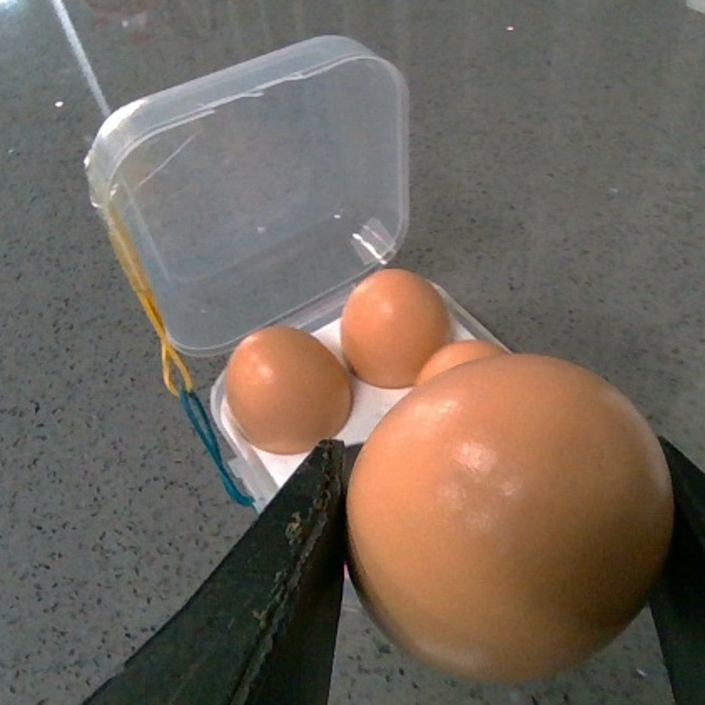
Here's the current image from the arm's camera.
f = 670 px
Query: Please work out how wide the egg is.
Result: 4.2 centimeters or so.
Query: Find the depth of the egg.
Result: Maybe 7.4 centimeters.
